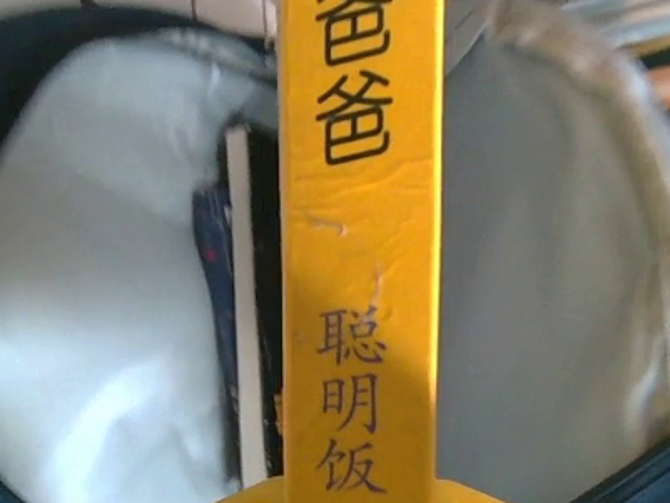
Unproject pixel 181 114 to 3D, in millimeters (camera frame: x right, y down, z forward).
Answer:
(-83, -74, 361)

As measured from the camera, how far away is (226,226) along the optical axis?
37.4 cm

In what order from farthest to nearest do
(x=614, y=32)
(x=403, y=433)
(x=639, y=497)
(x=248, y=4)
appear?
(x=614, y=32) > (x=248, y=4) > (x=639, y=497) > (x=403, y=433)

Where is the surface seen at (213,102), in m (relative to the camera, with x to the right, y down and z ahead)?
(-0.070, -0.085, 0.382)

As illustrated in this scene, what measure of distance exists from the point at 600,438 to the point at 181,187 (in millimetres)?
242

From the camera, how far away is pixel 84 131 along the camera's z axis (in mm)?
309

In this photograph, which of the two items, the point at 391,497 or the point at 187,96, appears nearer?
the point at 391,497

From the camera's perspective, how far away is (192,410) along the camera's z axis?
340mm

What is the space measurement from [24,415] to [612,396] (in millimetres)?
218

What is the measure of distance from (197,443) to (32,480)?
97 mm

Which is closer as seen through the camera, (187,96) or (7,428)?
(7,428)

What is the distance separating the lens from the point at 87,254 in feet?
0.987

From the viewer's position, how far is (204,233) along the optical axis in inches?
14.45

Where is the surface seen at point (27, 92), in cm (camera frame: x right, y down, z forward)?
(-10.0, -5.1, 21.6)

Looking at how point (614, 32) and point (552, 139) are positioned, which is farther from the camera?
point (614, 32)

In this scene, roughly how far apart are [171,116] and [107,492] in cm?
19.1

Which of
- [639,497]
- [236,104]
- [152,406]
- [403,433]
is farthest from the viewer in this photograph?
[236,104]

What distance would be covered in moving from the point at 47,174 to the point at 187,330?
10.8 cm

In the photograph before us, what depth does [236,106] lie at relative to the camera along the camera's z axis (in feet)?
1.308

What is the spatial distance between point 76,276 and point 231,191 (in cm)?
11.4

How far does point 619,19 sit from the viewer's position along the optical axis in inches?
26.69

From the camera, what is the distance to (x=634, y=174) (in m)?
0.223

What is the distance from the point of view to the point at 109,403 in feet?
0.964
